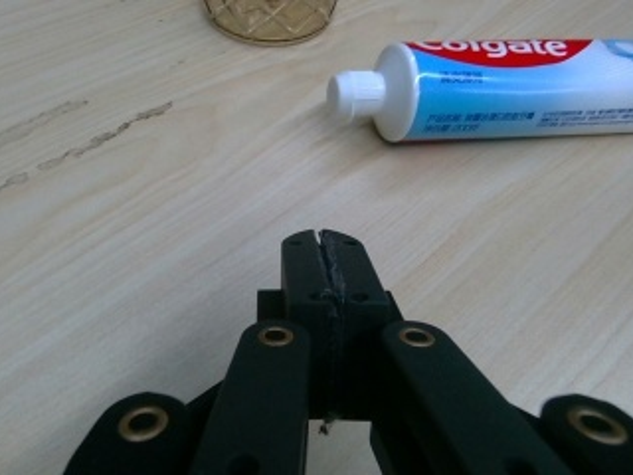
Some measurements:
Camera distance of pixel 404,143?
18.9 centimetres
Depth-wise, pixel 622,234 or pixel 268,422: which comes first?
pixel 268,422
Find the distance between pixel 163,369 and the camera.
13.0 centimetres
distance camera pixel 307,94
19.7 centimetres
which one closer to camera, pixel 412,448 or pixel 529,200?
pixel 412,448
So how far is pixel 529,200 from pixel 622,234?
3.7 centimetres
